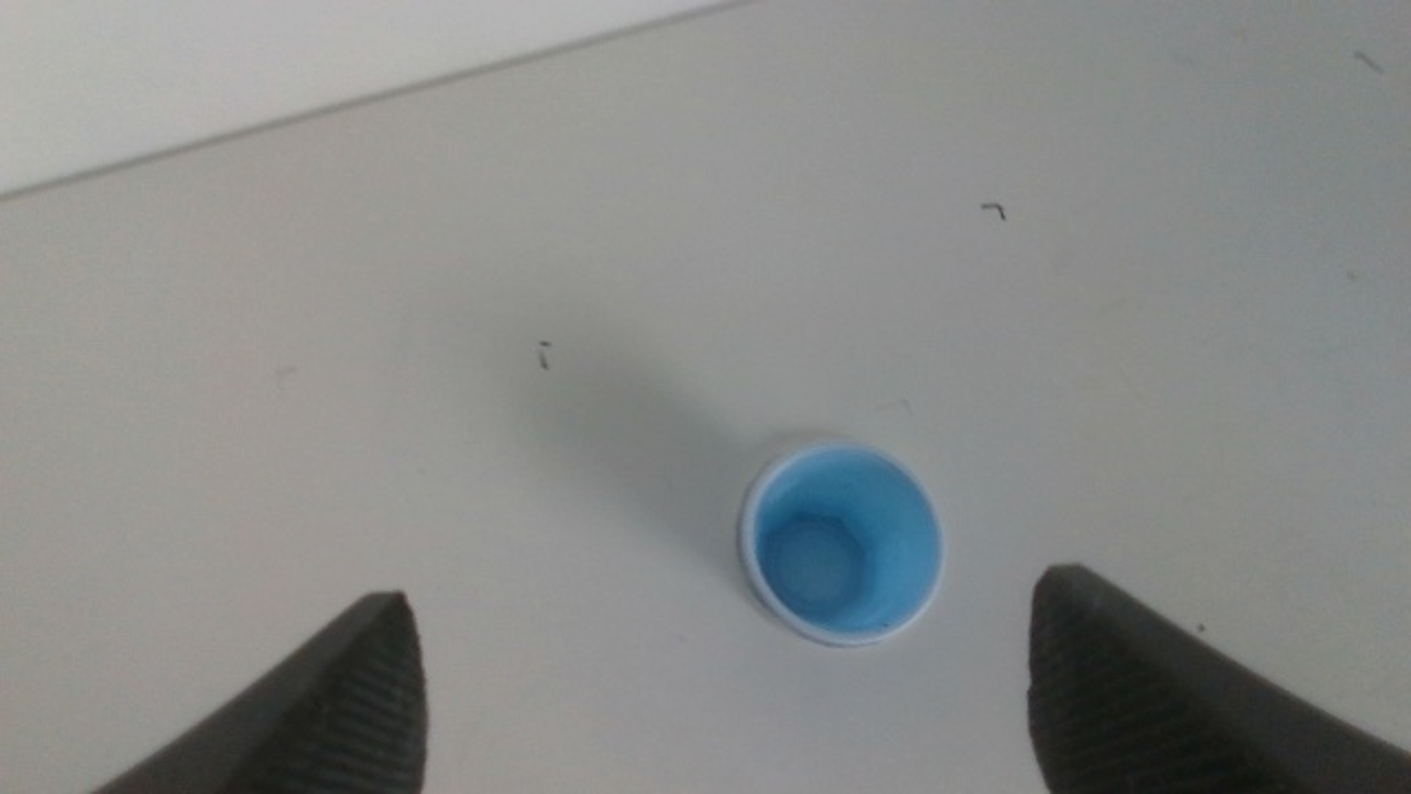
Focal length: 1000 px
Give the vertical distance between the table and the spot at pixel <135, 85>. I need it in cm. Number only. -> 6
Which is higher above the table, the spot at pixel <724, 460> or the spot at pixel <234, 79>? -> spot at pixel <234, 79>
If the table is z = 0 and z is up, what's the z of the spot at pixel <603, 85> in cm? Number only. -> 0
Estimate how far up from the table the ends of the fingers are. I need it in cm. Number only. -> 31
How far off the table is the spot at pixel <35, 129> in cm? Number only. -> 5
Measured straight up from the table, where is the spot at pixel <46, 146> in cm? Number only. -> 4
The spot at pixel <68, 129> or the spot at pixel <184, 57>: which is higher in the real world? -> spot at pixel <184, 57>
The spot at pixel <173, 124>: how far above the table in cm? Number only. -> 3
